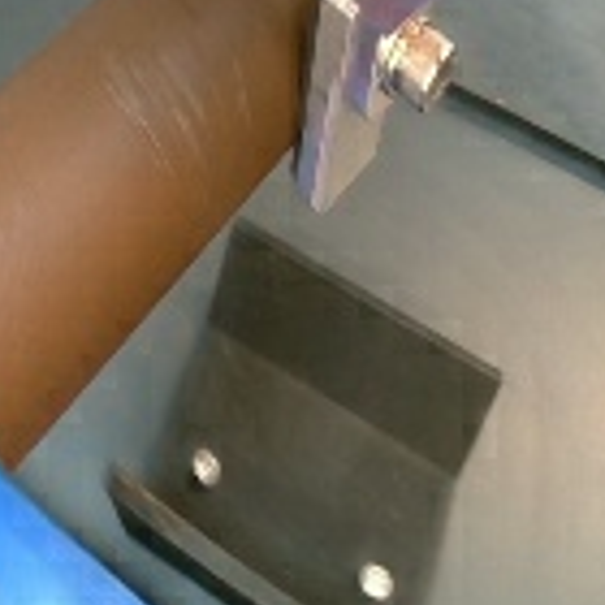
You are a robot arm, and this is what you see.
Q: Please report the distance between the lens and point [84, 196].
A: 4.3 inches
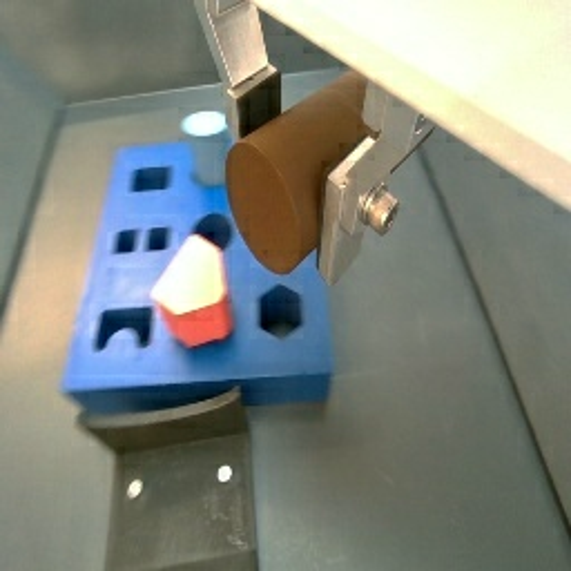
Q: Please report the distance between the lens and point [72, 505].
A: 11.7 inches
